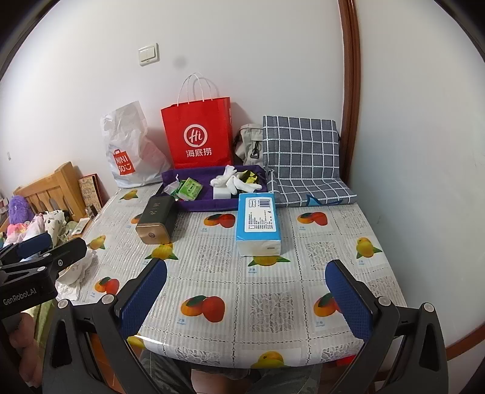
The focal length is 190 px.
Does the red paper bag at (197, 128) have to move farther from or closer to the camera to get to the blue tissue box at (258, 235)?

Closer.

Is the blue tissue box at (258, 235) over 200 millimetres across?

No.

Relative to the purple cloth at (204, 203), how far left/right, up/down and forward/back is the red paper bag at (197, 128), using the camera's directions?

Left by 54 millimetres, up by 259 millimetres and forward by 89 millimetres.

